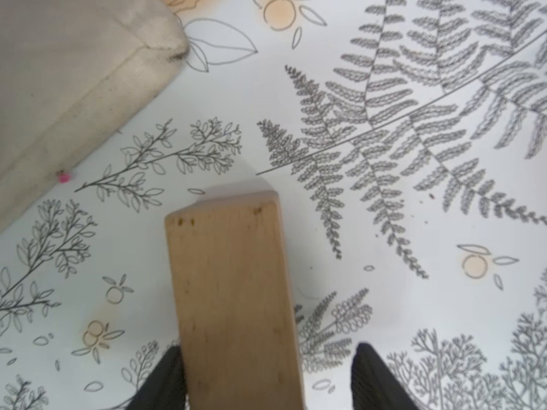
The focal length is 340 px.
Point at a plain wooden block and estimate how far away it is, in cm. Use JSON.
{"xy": [237, 324], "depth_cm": 8.4}
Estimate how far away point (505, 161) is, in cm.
11.1
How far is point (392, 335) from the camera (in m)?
0.113
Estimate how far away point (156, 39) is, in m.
0.109
